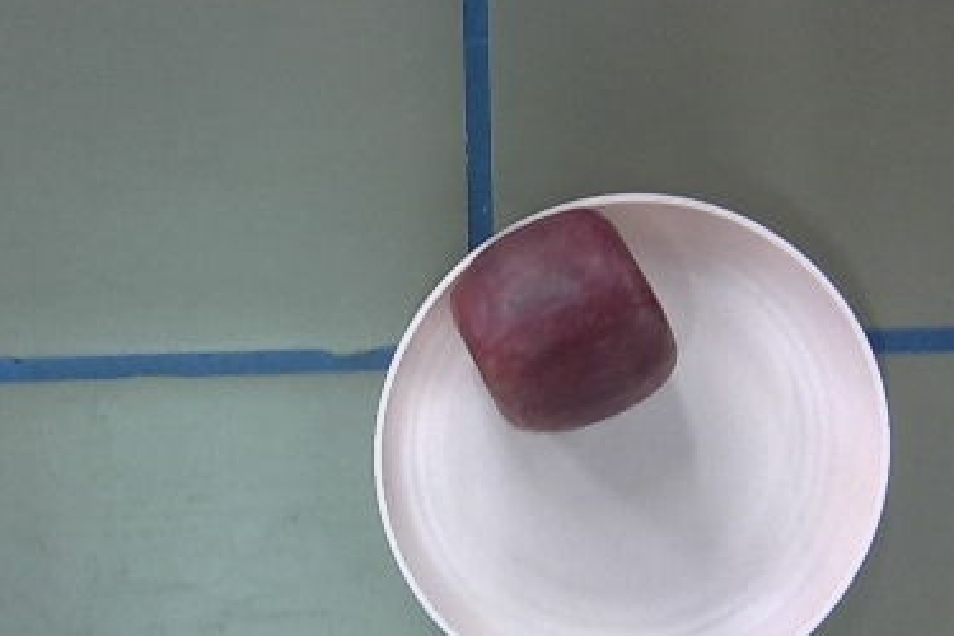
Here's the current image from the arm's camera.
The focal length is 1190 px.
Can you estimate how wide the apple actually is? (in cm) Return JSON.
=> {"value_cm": 6.5}
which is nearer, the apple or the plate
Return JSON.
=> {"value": "apple"}
